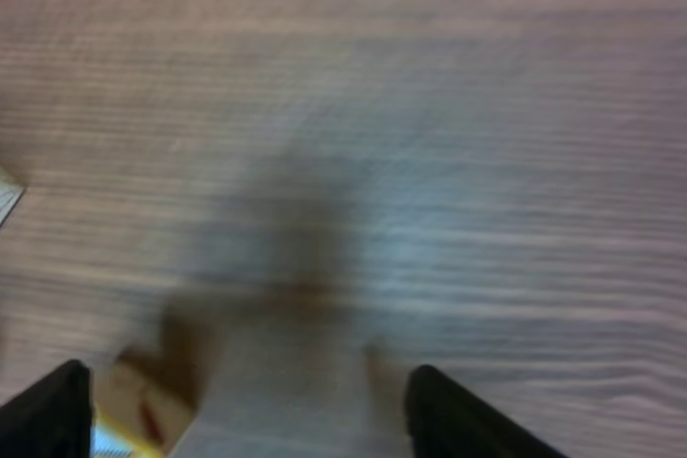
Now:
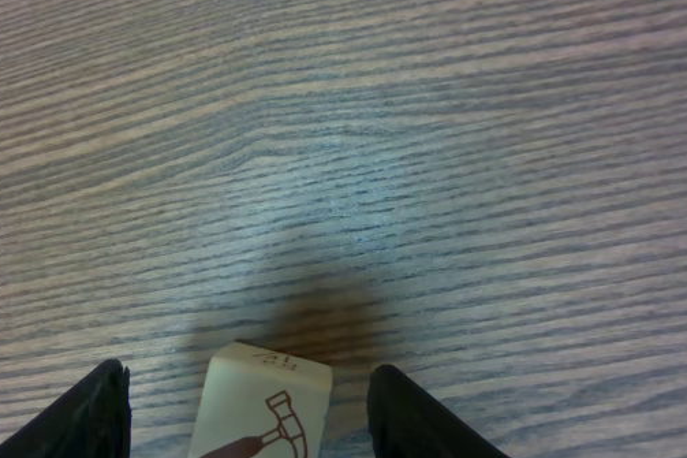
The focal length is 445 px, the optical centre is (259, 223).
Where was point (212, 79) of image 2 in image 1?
[602, 275]
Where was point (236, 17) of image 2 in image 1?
[653, 205]
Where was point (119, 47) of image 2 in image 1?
[490, 190]
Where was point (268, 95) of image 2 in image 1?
[671, 320]
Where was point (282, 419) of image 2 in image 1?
out of view
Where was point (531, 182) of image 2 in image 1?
out of view
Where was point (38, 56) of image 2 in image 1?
[382, 165]
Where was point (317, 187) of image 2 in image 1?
out of view
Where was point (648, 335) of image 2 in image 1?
out of view
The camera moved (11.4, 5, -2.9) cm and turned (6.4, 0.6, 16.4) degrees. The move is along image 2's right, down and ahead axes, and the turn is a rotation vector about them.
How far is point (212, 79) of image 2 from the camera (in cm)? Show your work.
In image 1: (602, 275)
Lens distortion: small
Without the rotation = (602, 275) rotated by (-6.4, -0.6, -16.4) degrees = (605, 226)
Parallax in x = 605 - 212 = 393 px
Pixels from centre = 605 - 259 = 346 px
Depth = (focal length * move right - pixels from centre * move ahead) / parallax = (445 * 11.4 - 346 * (-2.9)) / 393 = (5073 - (-1003.4)) / 393 = 6076.4 / 393 = 15.5 cm
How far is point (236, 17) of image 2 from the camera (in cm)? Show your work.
In image 1: (653, 205)
Lens distortion: small
Without the rotation = (653, 205) rotated by (-6.4, -0.6, -16.4) degrees = (627, 146)
Parallax in x = 627 - 236 = 391 px
Pixels from centre = 627 - 259 = 368 px
Depth = (focal length * move right - pixels from centre * move ahead) / parallax = (445 * 11.4 - 368 * (-2.9)) / 391 = (5073 - (-1067.2)) / 391 = 6140.2 / 391 = 15.7 cm
